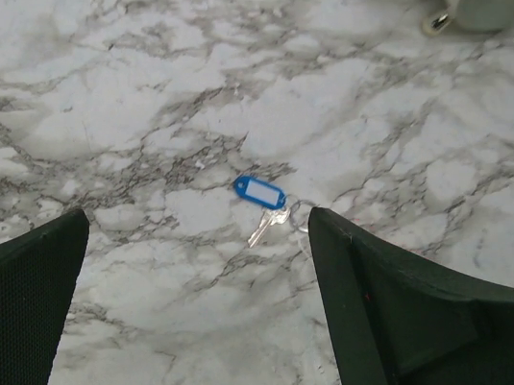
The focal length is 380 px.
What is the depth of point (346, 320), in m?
0.11
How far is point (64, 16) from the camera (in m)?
0.37
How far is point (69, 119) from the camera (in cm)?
33.3
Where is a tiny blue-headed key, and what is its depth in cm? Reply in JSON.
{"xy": [250, 188], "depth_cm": 34.1}
